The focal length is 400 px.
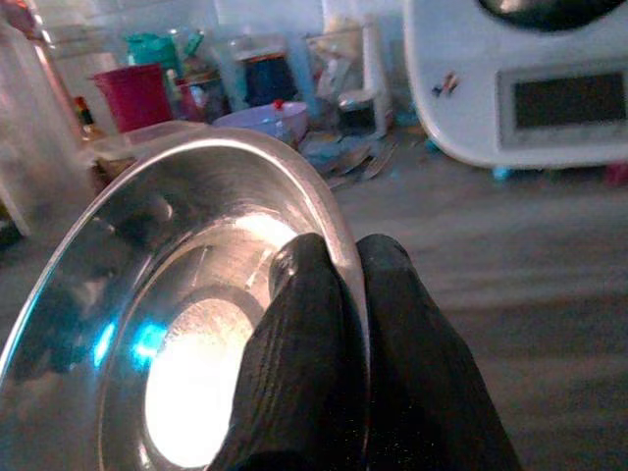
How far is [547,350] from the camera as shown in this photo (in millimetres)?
177

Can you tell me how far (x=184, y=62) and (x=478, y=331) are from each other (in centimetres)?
61.7

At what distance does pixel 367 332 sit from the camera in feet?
0.23

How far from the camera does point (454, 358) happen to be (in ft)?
0.20

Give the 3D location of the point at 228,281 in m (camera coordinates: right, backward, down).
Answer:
(-0.032, -0.148, 0.019)

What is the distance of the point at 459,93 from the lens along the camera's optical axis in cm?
37.7

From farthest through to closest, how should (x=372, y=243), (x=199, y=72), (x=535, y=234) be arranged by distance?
1. (x=199, y=72)
2. (x=535, y=234)
3. (x=372, y=243)

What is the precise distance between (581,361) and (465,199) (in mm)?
188

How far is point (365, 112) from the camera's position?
1.792 ft

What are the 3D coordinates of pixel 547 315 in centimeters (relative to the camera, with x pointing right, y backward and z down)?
(11.7, -19.7, 4.3)

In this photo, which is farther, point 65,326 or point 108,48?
point 108,48

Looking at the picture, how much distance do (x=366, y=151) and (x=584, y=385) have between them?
34.3cm

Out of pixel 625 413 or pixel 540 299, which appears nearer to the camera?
pixel 625 413

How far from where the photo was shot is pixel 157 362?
15.4cm

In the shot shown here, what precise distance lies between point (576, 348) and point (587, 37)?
300mm

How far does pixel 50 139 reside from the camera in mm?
393

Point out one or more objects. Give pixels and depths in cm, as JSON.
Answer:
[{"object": "bowl", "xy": [177, 323], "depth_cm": 15.5}]

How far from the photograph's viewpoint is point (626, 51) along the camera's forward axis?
1.090ft
